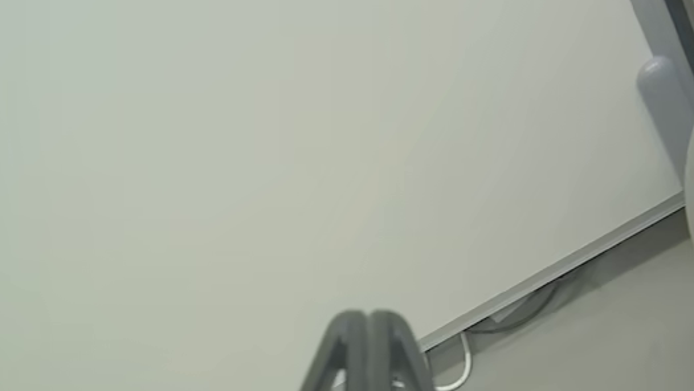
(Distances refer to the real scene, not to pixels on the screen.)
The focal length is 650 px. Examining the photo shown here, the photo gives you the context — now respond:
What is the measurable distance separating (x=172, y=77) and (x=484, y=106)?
1.033 feet

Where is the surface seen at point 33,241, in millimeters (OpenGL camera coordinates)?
(-351, -53, -735)

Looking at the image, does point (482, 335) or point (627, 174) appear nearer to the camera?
point (627, 174)

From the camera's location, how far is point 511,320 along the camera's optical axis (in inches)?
33.60

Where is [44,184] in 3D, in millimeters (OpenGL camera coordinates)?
(-322, 10, -708)

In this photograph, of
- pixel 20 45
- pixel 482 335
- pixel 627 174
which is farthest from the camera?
pixel 482 335

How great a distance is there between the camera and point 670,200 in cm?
73.8

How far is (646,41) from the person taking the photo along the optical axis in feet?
2.186

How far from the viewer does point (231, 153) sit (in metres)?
0.700

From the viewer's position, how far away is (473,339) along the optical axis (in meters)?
0.865

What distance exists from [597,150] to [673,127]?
0.082 metres

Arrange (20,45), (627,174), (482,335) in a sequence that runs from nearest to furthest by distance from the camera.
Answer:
(20,45), (627,174), (482,335)

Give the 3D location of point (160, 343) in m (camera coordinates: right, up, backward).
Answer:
(-0.233, -0.185, -0.796)

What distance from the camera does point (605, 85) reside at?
2.243 feet

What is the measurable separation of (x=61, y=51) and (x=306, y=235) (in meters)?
0.304

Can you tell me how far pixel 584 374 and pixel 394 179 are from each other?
0.312m

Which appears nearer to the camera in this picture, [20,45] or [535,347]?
[20,45]

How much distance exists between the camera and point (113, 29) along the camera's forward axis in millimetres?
648

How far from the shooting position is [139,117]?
0.681 metres

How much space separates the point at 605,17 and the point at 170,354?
2.049 ft

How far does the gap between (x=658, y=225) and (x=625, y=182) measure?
14.7 cm

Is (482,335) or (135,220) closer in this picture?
(135,220)

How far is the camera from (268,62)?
2.181ft
